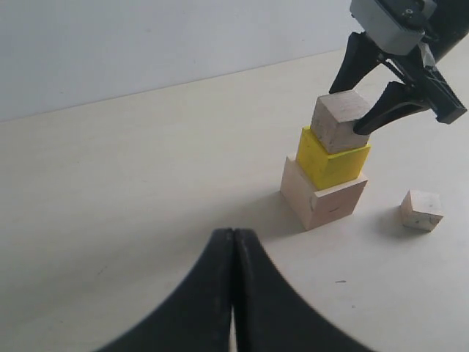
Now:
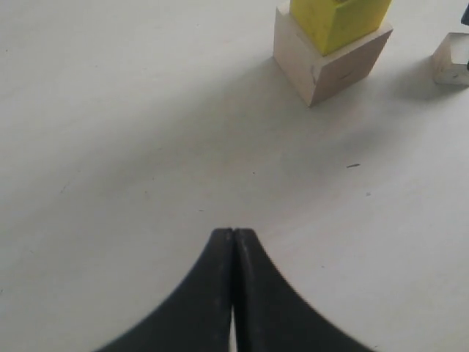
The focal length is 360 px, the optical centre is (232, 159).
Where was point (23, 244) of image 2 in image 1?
[55, 315]
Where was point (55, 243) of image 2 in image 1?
[83, 318]
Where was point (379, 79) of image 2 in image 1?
[360, 218]
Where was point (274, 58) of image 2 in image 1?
[280, 192]
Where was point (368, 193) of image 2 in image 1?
[354, 306]
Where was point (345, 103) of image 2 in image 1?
[334, 231]
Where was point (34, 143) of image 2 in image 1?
[84, 232]
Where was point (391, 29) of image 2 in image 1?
[366, 180]
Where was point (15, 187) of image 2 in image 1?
[60, 266]
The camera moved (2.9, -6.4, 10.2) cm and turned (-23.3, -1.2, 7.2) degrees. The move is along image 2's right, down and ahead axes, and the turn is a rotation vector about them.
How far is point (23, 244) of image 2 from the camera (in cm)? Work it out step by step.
Match in image 1: (55, 315)
Lens distortion: small
Without the rotation = (55, 315) rotated by (23.3, 1.2, -7.2) degrees = (90, 177)
Shift in x = 90 - 23 = 67 px
Pixels from centre = 90 - 232 = -142 px
Depth = (focal length * move right - pixels from centre * move ahead) / shift = (360 * 2.9 - (-142) * 10.2) / 67 = (1044 - (-1448.4)) / 67 = 2492.4 / 67 = 37.2 cm
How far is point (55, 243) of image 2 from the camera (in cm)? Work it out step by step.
Match in image 1: (83, 318)
Lens distortion: small
Without the rotation = (83, 318) rotated by (23.3, 1.2, -7.2) degrees = (115, 177)
Shift in y = 177 - 243 = -66 px
Pixels from centre = 177 - 159 = 18 px
Depth = (focal length * move down - pixels from centre * move ahead) / shift = (360 * (-6.4) - 18 * 10.2) / (-66) = (-2304 - 183.6) / (-66) = -2487.6 / (-66) = 37.7 cm
